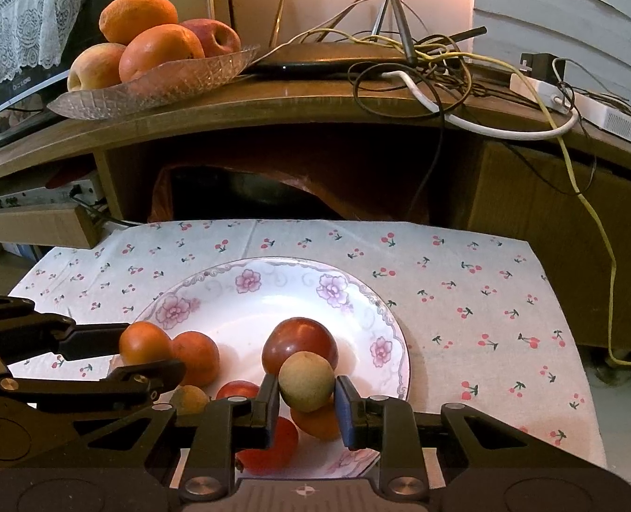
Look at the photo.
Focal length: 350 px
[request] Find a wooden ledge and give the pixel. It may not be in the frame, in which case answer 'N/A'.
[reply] column 18, row 231
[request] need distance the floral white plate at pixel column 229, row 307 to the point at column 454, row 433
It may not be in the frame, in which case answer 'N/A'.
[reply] roughly 20.4 centimeters
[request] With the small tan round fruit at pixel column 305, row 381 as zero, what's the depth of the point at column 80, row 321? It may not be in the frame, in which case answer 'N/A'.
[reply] roughly 13.1 centimeters
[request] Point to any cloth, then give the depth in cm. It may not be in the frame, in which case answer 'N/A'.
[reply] column 468, row 288, 26.4 centimeters
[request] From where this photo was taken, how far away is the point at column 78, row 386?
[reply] roughly 9.7 centimeters
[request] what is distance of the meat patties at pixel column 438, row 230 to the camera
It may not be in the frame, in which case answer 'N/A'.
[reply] N/A
